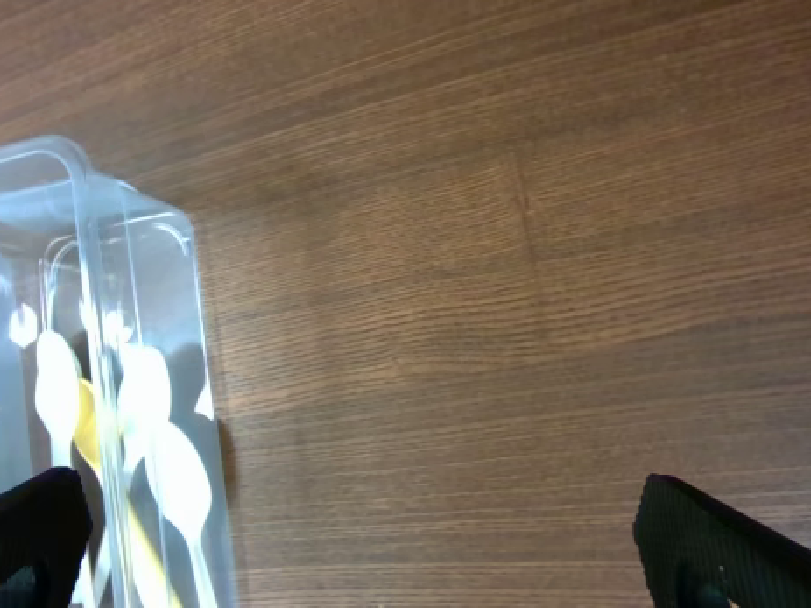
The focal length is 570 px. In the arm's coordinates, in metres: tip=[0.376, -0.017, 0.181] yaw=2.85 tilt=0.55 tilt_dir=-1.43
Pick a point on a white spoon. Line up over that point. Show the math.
White spoon: at (177, 470)
Where the gripper would land: (459, 385)
Error right in the image ≈ -0.148 m
Error up in the image ≈ -0.049 m
Image right, in the arm's axes = (cos(yaw), sin(yaw)) = (cos(2.85), sin(2.85)) = (-0.958, 0.287)
Image up, in the arm's axes = (-sin(yaw), cos(yaw)) = (-0.287, -0.958)
Move = error right × image right + error up × image up = -0.148 × (-0.958, 0.287) + (-0.049) × (-0.287, -0.958) = (0.156, 0.004) m
Target = tip + move = (0.376, -0.017) + (0.156, 0.004) = (0.532, -0.013) m
Distance to move = √(0.156² + 0.004²) = 0.156 m
Lined up to begin with (within 0.02 m)? 0.156 ≥ 0.02, so no
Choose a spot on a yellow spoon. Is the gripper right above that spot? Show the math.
Yellow spoon: at (149, 579)
Where the gripper would land: (459, 385)
Error right in the image ≈ -0.170 m
Error up in the image ≈ -0.112 m
Image right, in the arm's axes = (cos(yaw), sin(yaw)) = (cos(2.85), sin(2.85)) = (-0.958, 0.287)
Image up, in the arm's axes = (-sin(yaw), cos(yaw)) = (-0.287, -0.958)
Move = error right × image right + error up × image up = -0.170 × (-0.958, 0.287) + (-0.112) × (-0.287, -0.958) = (0.195, 0.059) m
Target = tip + move = (0.376, -0.017) + (0.195, 0.059) = (0.571, 0.042) m
Distance to move = √(0.195² + 0.059²) = 0.204 m
Lined up (within 0.02 m)? 0.204 ≥ 0.02, so no
